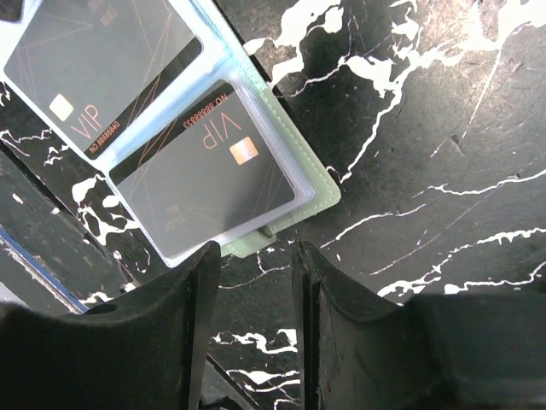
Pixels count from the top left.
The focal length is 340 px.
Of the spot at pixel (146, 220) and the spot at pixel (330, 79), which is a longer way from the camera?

spot at pixel (146, 220)

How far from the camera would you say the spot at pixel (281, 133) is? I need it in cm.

13.8

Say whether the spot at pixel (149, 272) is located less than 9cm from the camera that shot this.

no

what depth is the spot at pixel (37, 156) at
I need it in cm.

19.0

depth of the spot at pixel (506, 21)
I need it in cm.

10.7

